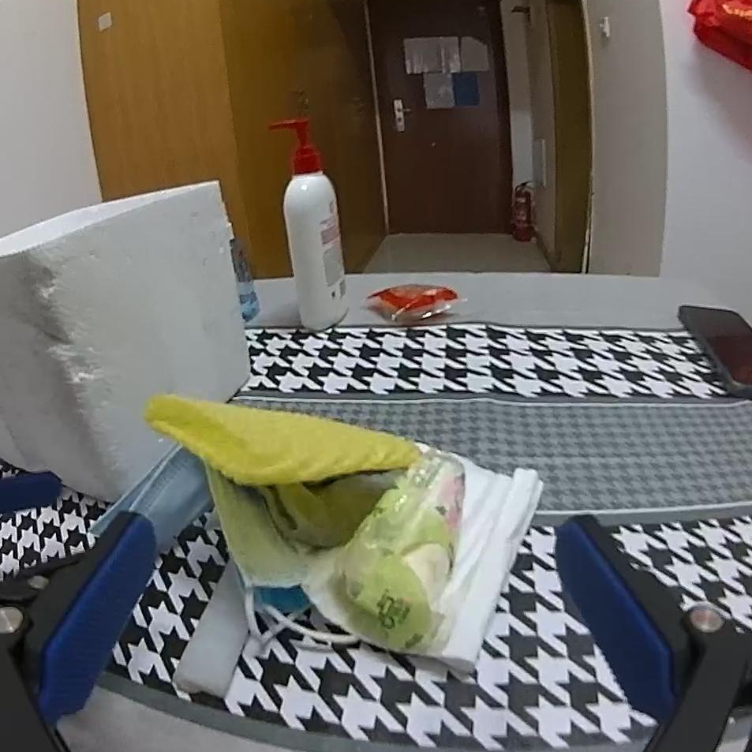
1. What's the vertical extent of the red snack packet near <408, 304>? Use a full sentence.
The red snack packet near <408, 304> rises 2.8 centimetres from the table.
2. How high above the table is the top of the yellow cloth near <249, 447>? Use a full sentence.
Measured up from the table, the highest point of the yellow cloth near <249, 447> is at 9.8 centimetres.
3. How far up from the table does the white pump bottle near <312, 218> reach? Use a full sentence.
The white pump bottle near <312, 218> rises 15.2 centimetres from the table.
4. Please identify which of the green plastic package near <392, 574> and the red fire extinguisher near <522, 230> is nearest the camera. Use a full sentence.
Comparing how far the green plastic package near <392, 574> and the red fire extinguisher near <522, 230> are from the camera, the nearer is the green plastic package.
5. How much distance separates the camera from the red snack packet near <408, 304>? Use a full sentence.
In camera coordinates, the red snack packet near <408, 304> has a depth of 44.2 centimetres.
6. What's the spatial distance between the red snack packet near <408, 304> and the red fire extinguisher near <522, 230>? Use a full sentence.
From the red snack packet near <408, 304> to the red fire extinguisher near <522, 230> it is 342.7 centimetres.
